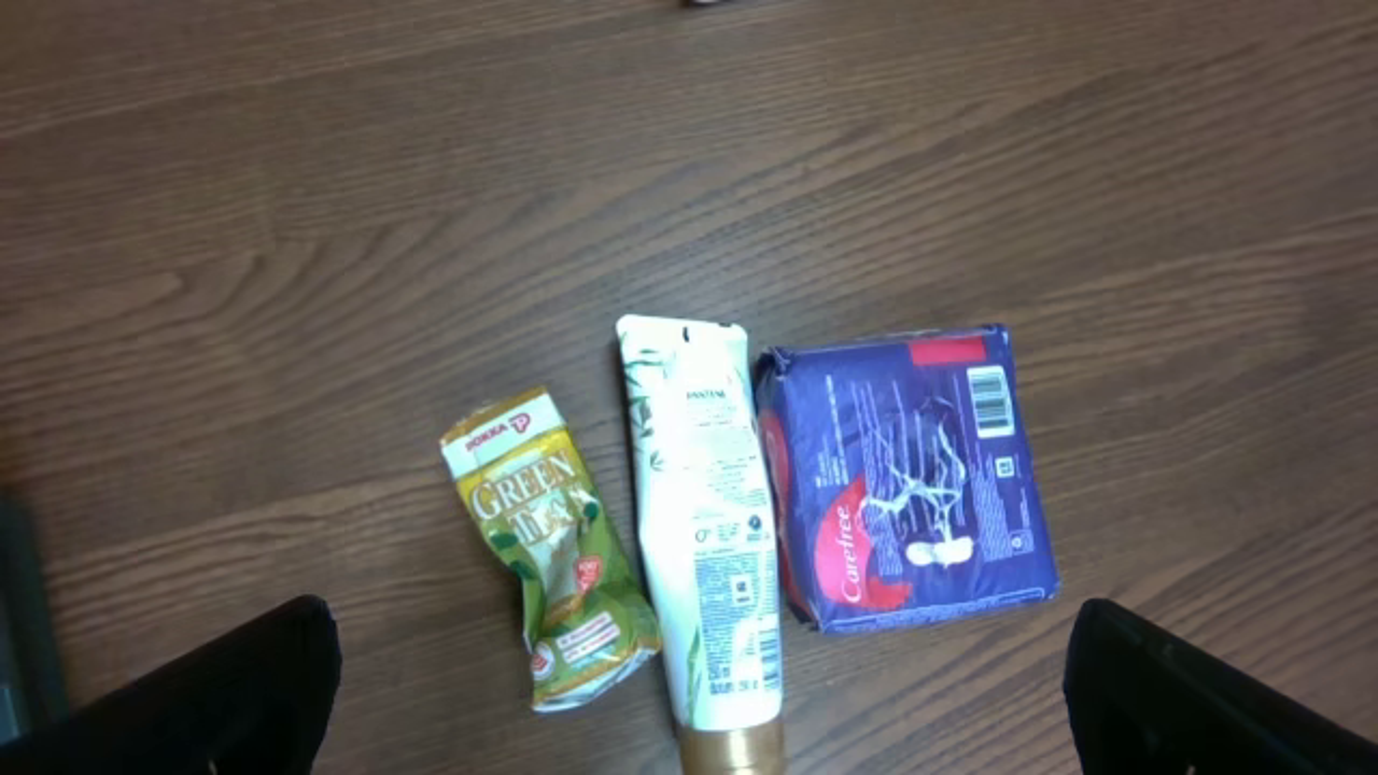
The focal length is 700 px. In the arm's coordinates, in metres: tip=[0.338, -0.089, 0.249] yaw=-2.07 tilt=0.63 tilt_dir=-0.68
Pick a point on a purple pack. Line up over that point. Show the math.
Purple pack: at (916, 547)
Spot straight below the gripper: (624, 545)
Offset right in the image ≈ 0.128 m
Offset up in the image ≈ 0.000 m
Image right, in the arm's axes = (cos(yaw), sin(yaw)) = (cos(-2.07), sin(-2.07)) = (-0.479, -0.878)
Image up, in the arm's axes = (-sin(yaw), cos(yaw)) = (0.878, -0.479)
Move = offset right * image right + offset up * image up = 0.128 * (-0.479, -0.878) + 0.000 * (0.878, -0.479) = (-0.061, -0.112) m
New position = tip + move = (0.338, -0.089) + (-0.061, -0.112) = (0.277, -0.201) m
Length of the move = sqrt((-0.061)^2 + (-0.112)^2) = 0.128 m
Lined up already (within 0.02 m)? 0.128 >= 0.02, so no
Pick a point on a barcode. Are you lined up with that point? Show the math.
Barcode: at (993, 407)
Spot straight below the gripper: (624, 545)
Offset right in the image ≈ 0.166 m
Offset up in the image ≈ 0.063 m
Image right, in the arm's axes = (cos(yaw), sin(yaw)) = (cos(-2.07), sin(-2.07)) = (-0.479, -0.878)
Image up, in the arm's axes = (-sin(yaw), cos(yaw)) = (0.878, -0.479)
Move = offset right * image right + offset up * image up = 0.166 * (-0.479, -0.878) + 0.063 * (0.878, -0.479) = (-0.024, -0.176) m
New position = tip + move = (0.338, -0.089) + (-0.024, -0.176) = (0.314, -0.265) m
Length of the move = sqrt((-0.024)^2 + (-0.176)^2) = 0.178 m
Lined up (within 0.02 m)? 0.178 >= 0.02, so no
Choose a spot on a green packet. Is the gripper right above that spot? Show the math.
Green packet: at (513, 461)
Spot straight below the gripper: (624, 545)
Offset right in the image ≈ -0.049 m
Offset up in the image ≈ 0.035 m
Image right, in the arm's axes = (cos(yaw), sin(yaw)) = (cos(-2.07), sin(-2.07)) = (-0.479, -0.878)
Image up, in the arm's axes = (-sin(yaw), cos(yaw)) = (0.878, -0.479)
Move = offset right * image right + offset up * image up = -0.049 * (-0.479, -0.878) + 0.035 * (0.878, -0.479) = (0.054, 0.026) m
New position = tip + move = (0.338, -0.089) + (0.054, 0.026) = (0.392, -0.063) m
Length of the move = sqrt(0.054^2 + 0.026^2) = 0.060 m
Lined up (within 0.02 m)? 0.060 >= 0.02, so no
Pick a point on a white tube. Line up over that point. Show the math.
White tube: at (705, 526)
Spot straight below the gripper: (624, 545)
Offset right in the image ≈ 0.036 m
Offset up in the image ≈ 0.008 m
Image right, in the arm's axes = (cos(yaw), sin(yaw)) = (cos(-2.07), sin(-2.07)) = (-0.479, -0.878)
Image up, in the arm's axes = (-sin(yaw), cos(yaw)) = (0.878, -0.479)
Move = offset right * image right + offset up * image up = 0.036 * (-0.479, -0.878) + 0.008 * (0.878, -0.479) = (-0.010, -0.035) m
New position = tip + move = (0.338, -0.089) + (-0.010, -0.035) = (0.328, -0.124) m
Length of the move = sqrt((-0.010)^2 + (-0.035)^2) = 0.036 m
Lined up already (within 0.02 m)? 0.036 >= 0.02, so no
